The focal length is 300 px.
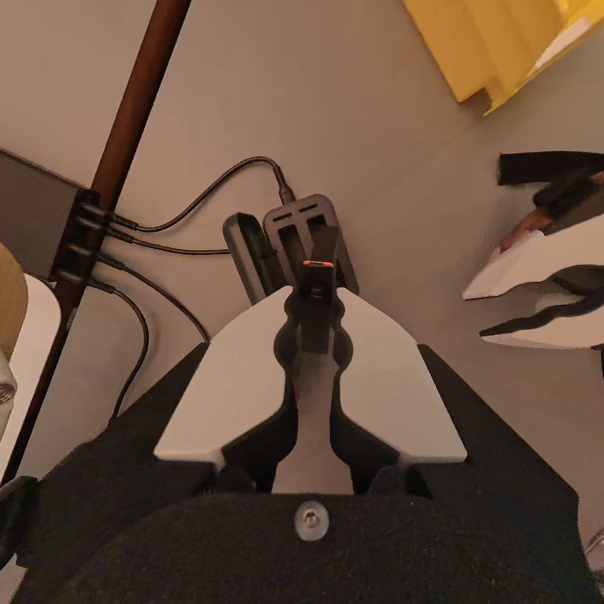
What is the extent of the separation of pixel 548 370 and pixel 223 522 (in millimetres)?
345

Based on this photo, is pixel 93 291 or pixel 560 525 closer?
pixel 560 525

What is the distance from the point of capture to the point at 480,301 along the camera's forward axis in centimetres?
26.3

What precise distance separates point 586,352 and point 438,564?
13.75 inches

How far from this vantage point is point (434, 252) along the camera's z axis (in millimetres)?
254

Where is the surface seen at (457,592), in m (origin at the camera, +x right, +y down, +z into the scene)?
(0.022, 0.041, 0.039)

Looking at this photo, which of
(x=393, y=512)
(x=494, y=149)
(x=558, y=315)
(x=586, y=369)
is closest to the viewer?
(x=393, y=512)

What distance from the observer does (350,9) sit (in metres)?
0.223

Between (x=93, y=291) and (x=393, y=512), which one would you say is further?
(x=93, y=291)

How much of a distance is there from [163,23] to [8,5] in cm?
9.6

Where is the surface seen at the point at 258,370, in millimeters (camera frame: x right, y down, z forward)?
(-12, 19, 83)

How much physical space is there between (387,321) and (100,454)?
0.283 ft

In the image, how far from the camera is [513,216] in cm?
25.2

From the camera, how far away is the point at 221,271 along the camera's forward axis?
9.75 inches

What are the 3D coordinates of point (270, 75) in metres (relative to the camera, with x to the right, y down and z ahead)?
(-0.022, -0.163, 0.227)

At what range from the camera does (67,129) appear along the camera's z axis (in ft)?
0.741

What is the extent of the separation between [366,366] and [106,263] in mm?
220

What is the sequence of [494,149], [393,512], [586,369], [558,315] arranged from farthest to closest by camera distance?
[586,369], [494,149], [558,315], [393,512]

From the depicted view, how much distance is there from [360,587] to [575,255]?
19.2cm

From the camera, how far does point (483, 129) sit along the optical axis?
9.43 inches

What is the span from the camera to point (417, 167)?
0.242 meters

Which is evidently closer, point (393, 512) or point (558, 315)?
point (393, 512)

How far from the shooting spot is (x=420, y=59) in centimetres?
23.0
